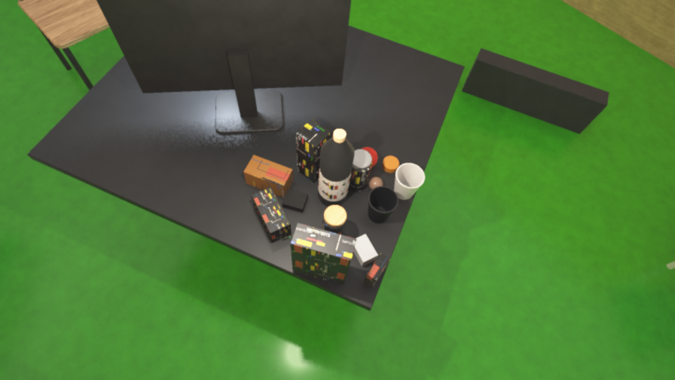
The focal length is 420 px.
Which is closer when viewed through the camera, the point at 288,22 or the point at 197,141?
the point at 288,22

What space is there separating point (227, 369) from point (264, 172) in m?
0.97

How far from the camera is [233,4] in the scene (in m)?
1.03

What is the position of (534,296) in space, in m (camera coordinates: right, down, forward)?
(0.925, 0.501, 1.957)

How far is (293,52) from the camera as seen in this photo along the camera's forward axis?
1188mm

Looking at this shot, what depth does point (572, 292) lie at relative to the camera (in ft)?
6.50

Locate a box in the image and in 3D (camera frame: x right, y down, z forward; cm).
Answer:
(271,214), at (-18.1, 6.7, 114.6)

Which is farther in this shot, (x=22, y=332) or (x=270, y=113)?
(x=22, y=332)

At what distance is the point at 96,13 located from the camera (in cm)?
200.3

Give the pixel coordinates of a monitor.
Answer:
(233,50)

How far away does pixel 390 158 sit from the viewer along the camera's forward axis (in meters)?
1.32

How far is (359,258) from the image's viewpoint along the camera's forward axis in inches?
45.58

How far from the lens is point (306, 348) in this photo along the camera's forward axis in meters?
1.78

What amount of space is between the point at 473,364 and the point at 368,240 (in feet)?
3.31

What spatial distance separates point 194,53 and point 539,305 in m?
1.80

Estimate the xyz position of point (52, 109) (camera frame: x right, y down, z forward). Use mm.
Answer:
(-1557, -438, 2276)

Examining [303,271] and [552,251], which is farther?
[552,251]

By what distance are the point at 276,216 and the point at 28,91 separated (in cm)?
204.6

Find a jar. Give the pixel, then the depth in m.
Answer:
(360, 170), 1.172 m

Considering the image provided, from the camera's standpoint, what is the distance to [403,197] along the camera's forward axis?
4.137 feet
